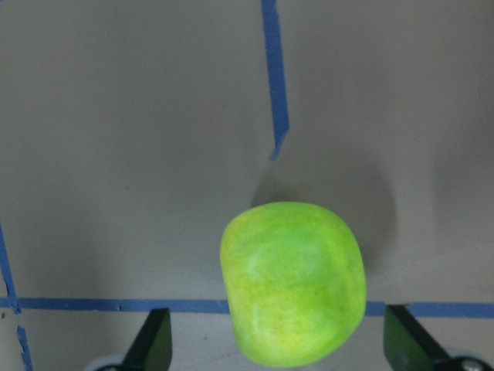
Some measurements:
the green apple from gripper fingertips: 37 millimetres.
